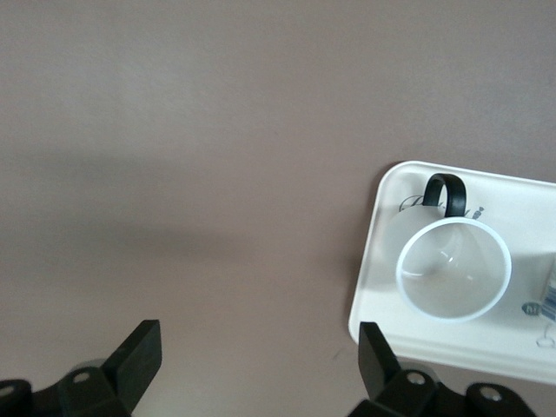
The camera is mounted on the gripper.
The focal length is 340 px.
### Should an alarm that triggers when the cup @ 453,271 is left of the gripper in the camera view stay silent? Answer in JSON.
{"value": "yes"}

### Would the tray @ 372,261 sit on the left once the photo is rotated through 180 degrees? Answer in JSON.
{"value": "yes"}

